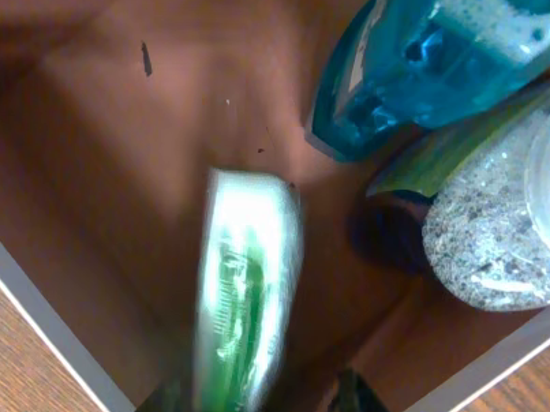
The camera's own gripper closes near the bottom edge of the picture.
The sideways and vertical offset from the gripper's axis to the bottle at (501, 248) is 6.6 cm to the right and 2.2 cm up.
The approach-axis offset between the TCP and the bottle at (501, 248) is 3.0 cm.
